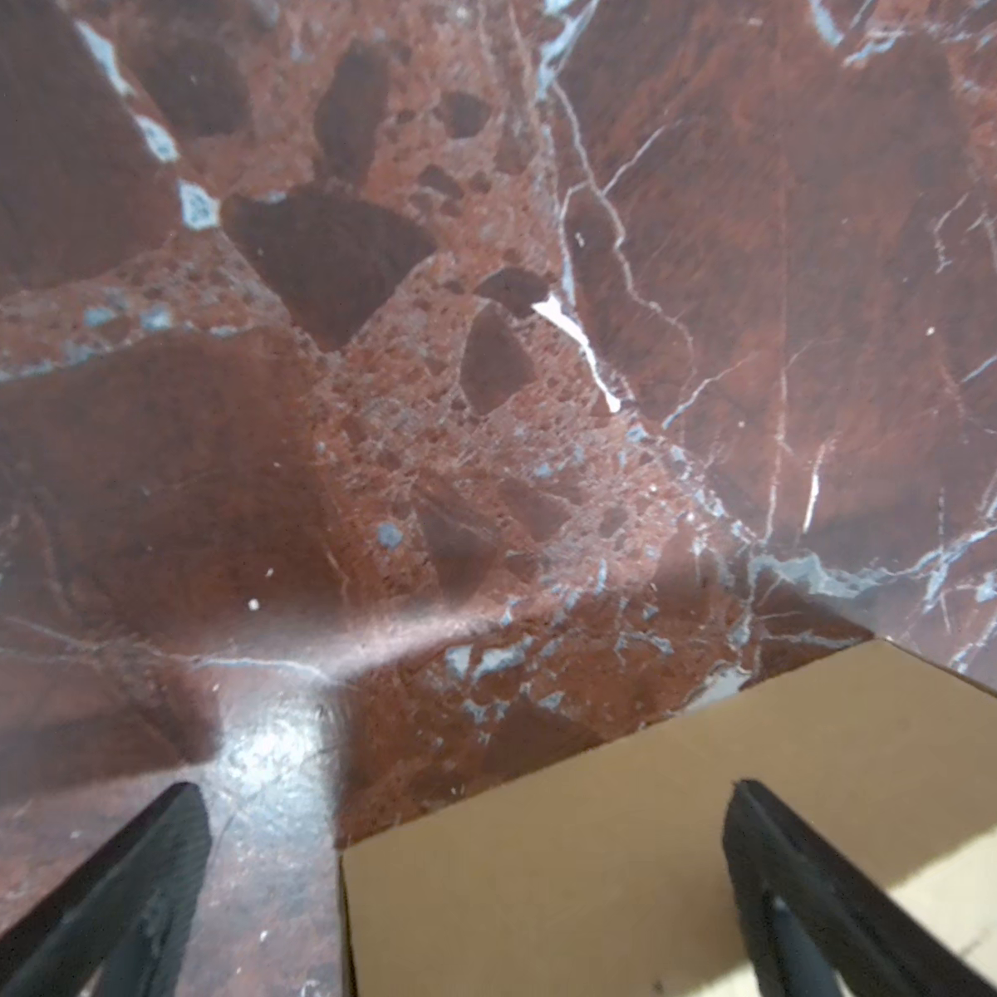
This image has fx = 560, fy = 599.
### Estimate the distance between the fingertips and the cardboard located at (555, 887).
Approximately 0.9 in.

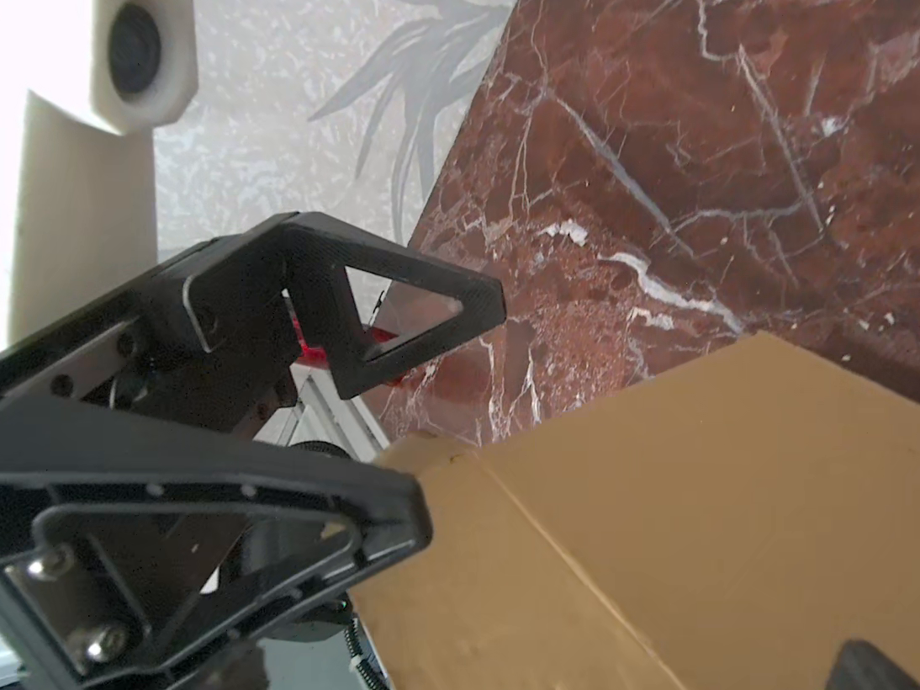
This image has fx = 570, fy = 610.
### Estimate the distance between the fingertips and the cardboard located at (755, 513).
Approximately 3.8 in.

